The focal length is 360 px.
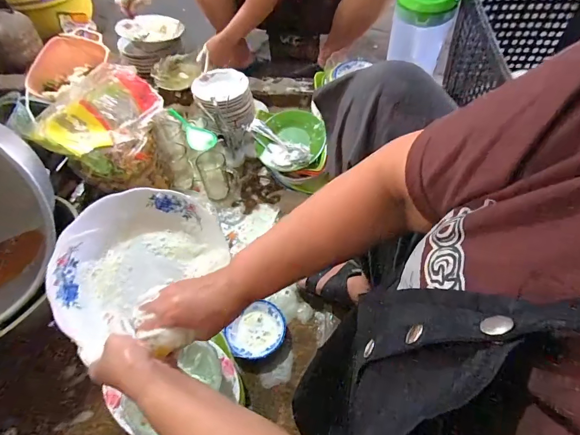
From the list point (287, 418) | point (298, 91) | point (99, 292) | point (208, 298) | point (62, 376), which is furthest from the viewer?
point (298, 91)

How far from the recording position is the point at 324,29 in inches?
49.99

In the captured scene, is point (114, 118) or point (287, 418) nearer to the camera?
point (287, 418)

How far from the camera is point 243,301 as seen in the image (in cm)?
38.6

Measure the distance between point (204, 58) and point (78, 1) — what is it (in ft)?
3.098

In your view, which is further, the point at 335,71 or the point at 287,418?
the point at 335,71

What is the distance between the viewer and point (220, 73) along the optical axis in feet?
3.303

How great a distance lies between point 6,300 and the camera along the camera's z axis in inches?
27.04

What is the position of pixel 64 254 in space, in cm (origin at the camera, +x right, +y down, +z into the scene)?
(-27.3, 4.5, 42.4)

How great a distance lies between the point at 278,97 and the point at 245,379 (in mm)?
828

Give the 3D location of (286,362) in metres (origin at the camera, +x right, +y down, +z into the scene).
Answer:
(-0.007, 0.287, 0.701)

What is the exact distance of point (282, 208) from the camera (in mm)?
930

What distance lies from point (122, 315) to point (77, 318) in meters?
0.048

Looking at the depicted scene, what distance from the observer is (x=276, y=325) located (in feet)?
2.388

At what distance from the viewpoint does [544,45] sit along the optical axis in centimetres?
103.1

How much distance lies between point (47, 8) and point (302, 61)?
1012 mm

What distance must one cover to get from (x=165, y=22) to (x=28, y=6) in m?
0.561

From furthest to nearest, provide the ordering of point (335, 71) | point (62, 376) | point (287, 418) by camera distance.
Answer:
point (335, 71) > point (62, 376) > point (287, 418)

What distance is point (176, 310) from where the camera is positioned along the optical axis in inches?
14.41

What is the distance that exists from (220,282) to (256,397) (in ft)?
1.198

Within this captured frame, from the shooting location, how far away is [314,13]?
119.1 cm

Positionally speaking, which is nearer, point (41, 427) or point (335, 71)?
point (41, 427)

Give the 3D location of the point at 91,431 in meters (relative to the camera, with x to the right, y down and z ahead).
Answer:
(-0.357, 0.386, 0.628)
